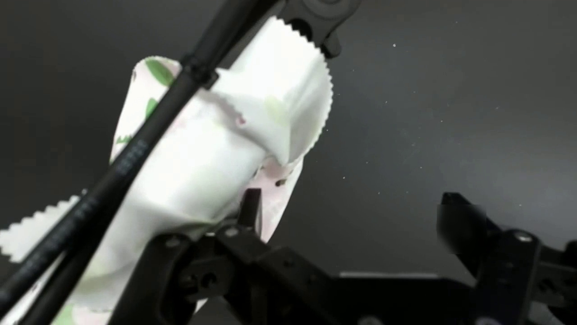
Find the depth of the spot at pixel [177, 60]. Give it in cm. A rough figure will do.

32

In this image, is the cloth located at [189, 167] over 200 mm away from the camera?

No

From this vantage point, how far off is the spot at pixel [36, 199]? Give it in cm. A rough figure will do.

33

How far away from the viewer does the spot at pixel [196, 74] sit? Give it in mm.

96

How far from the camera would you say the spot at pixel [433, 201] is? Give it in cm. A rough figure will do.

39

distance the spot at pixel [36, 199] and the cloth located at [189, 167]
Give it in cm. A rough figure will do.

31

